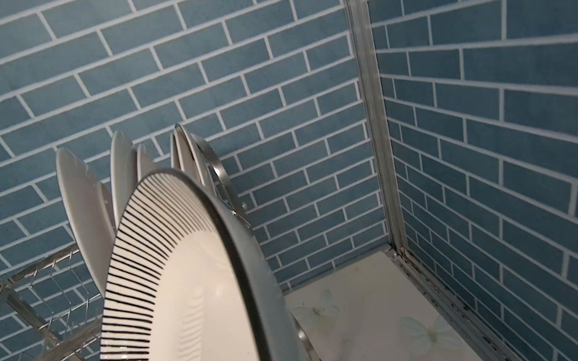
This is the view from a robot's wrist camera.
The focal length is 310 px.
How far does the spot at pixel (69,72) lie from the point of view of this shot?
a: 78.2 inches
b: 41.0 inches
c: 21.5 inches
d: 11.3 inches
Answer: c
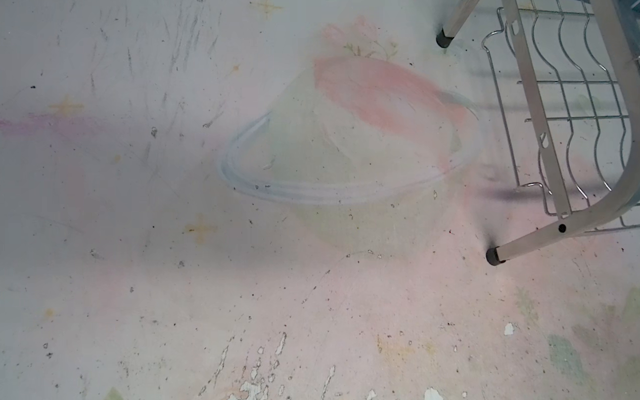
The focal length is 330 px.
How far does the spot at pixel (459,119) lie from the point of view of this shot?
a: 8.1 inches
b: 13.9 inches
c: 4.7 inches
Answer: b
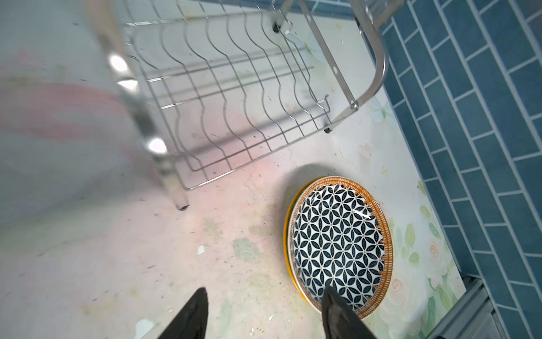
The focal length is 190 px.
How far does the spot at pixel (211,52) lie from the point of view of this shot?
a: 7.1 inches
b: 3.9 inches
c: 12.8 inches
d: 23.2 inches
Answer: c
